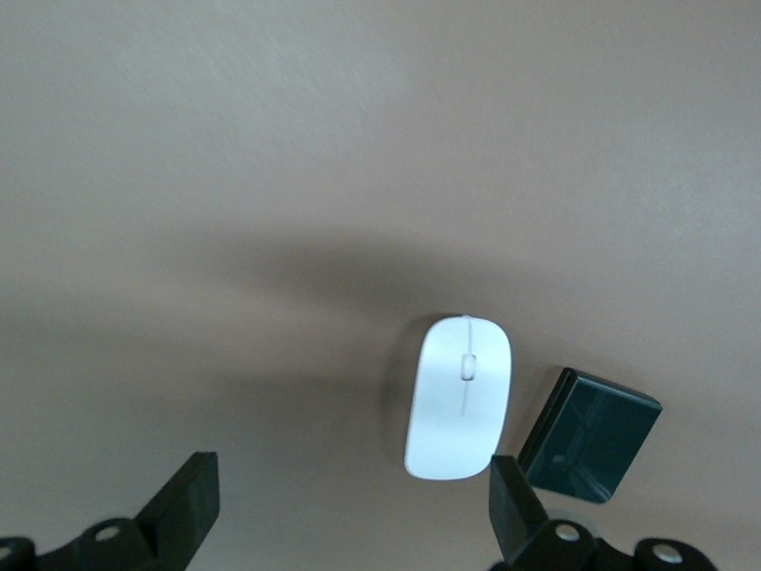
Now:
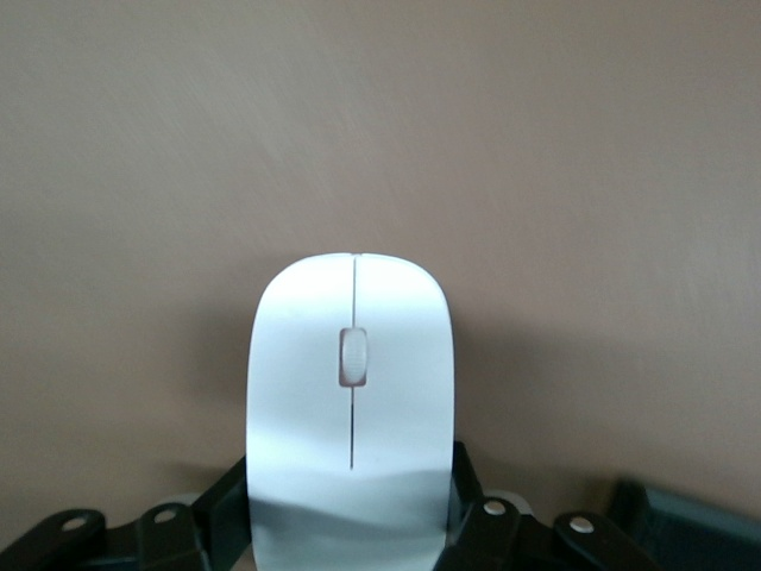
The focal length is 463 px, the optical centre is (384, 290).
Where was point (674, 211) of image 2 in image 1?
[613, 221]
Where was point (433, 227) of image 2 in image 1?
[475, 227]
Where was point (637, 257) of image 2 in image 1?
[589, 247]
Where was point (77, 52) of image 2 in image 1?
[273, 115]
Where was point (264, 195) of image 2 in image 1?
[379, 205]
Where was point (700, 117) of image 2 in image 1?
[634, 166]
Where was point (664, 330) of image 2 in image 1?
[599, 289]
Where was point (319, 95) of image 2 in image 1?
[415, 146]
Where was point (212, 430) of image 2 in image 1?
[340, 340]
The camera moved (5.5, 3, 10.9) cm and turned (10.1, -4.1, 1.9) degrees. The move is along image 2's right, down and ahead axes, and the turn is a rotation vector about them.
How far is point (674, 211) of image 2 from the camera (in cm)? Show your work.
In image 1: (613, 221)
Lens distortion: small
With the camera's turn undone = (613, 221) rotated by (-10.1, 4.1, -1.9) degrees = (652, 294)
Parallax in y = 294 - 211 = 83 px
Pixels from centre = 294 - 290 = 4 px
Depth = (focal length × move down - pixels from centre × move ahead) / parallax = (463 × 3 - 4 × 10.9) / 83 = (1389 - 43.6) / 83 = 1345.4 / 83 = 16.2 cm
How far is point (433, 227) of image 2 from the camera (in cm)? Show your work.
In image 1: (475, 227)
Lens distortion: small
With the camera's turn undone = (475, 227) rotated by (-10.1, 4.1, -1.9) degrees = (508, 305)
Parallax in y = 305 - 227 = 78 px
Pixels from centre = 305 - 290 = 15 px
Depth = (focal length × move down - pixels from centre × move ahead) / parallax = (463 × 3 - 15 × 10.9) / 78 = (1389 - 163.5) / 78 = 1225.5 / 78 = 15.7 cm
